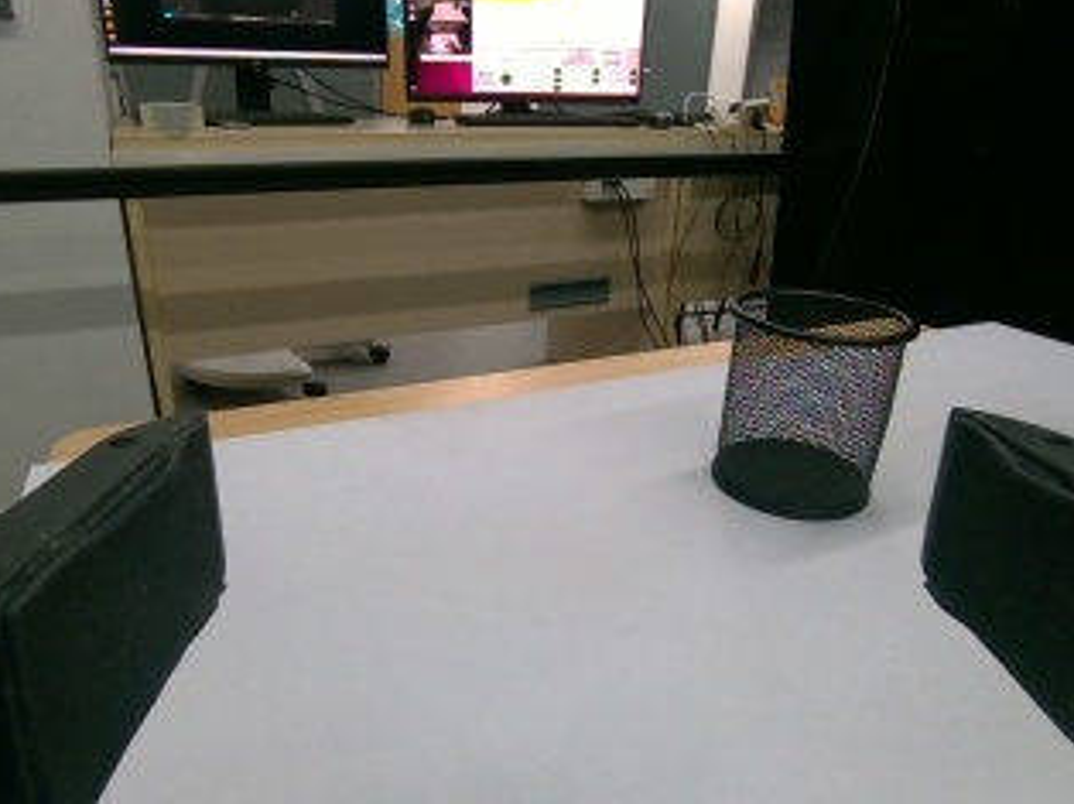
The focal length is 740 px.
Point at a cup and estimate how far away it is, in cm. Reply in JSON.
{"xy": [819, 347], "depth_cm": 33.8}
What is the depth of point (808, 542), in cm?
35.4
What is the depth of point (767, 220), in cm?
184.6
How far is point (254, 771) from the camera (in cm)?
22.6
